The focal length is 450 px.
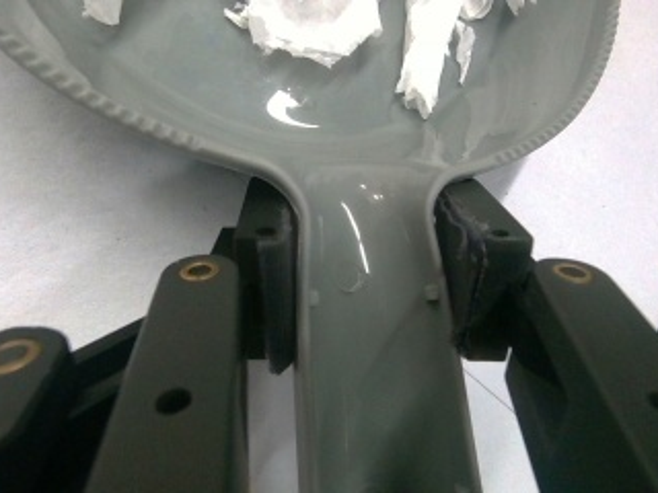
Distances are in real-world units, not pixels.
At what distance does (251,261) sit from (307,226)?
0.016 metres

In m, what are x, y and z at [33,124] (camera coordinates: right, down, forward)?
(-0.068, -0.028, 0.102)

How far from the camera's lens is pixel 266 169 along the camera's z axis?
0.300ft

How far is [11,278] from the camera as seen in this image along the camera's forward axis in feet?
0.312

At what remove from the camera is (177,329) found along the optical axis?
64 millimetres

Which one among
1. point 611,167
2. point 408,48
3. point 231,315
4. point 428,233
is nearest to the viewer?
point 231,315

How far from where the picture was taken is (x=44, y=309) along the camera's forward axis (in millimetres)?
96

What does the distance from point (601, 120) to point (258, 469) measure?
0.158 meters

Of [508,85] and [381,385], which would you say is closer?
[381,385]

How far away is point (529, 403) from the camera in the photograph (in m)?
0.076

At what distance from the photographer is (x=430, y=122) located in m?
0.123

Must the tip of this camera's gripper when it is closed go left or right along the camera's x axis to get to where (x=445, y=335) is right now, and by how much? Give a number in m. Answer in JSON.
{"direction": "right", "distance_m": 0.018}

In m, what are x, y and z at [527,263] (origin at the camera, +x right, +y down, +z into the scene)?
(0.036, 0.003, 0.079)

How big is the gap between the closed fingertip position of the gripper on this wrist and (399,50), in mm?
55

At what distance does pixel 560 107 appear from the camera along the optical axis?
4.50 inches

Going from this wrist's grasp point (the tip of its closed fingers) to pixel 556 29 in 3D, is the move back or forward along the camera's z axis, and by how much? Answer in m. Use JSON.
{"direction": "forward", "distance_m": 0.020}

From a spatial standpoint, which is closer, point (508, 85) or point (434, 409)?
point (434, 409)

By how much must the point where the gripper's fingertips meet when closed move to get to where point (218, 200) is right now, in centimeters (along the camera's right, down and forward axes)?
(-3.2, -0.7, 0.3)

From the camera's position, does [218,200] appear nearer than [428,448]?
No

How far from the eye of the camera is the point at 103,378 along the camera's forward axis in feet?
0.227

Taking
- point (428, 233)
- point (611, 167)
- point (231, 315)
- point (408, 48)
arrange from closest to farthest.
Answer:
point (231, 315) → point (428, 233) → point (408, 48) → point (611, 167)

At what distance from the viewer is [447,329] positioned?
0.088m

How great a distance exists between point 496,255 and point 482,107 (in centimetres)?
6.4

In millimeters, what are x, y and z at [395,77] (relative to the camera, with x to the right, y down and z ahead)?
(18, -47, 122)

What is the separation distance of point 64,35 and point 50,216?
3.9cm

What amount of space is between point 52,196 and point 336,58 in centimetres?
7.7

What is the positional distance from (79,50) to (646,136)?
7.21 inches
